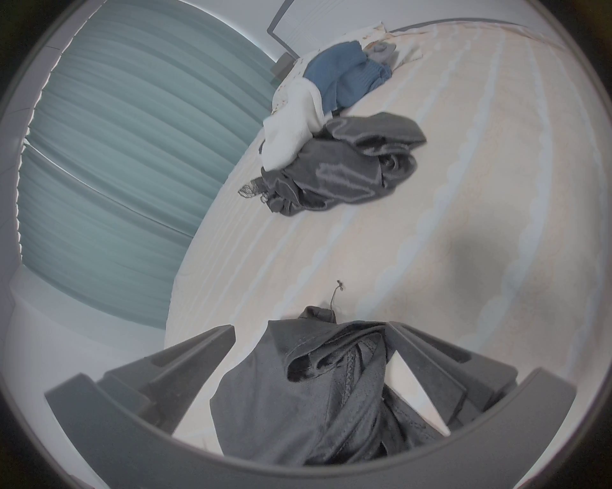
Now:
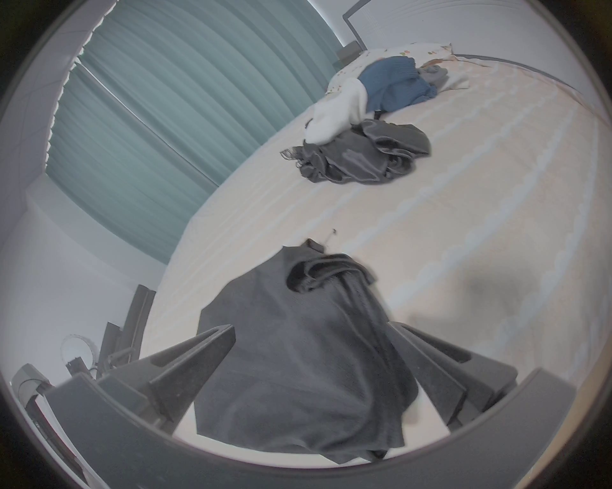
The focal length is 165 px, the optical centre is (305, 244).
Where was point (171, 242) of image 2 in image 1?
[163, 306]
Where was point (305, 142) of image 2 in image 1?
[264, 171]
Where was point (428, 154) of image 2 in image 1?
[424, 141]
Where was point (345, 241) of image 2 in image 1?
[360, 298]
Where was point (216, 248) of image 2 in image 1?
[204, 316]
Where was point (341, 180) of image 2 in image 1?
[324, 206]
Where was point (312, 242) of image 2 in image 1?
[315, 309]
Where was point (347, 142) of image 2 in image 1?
[317, 155]
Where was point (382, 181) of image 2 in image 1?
[379, 195]
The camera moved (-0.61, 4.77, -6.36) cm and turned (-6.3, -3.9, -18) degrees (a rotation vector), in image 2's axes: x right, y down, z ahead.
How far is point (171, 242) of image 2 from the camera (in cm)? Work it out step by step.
Match in image 1: (163, 306)
Lens distortion: too large to triangulate
Depth ≈ 184.2 cm
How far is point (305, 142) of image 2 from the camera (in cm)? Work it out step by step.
Match in image 1: (264, 171)
Lens distortion: too large to triangulate
Depth ≈ 30.0 cm
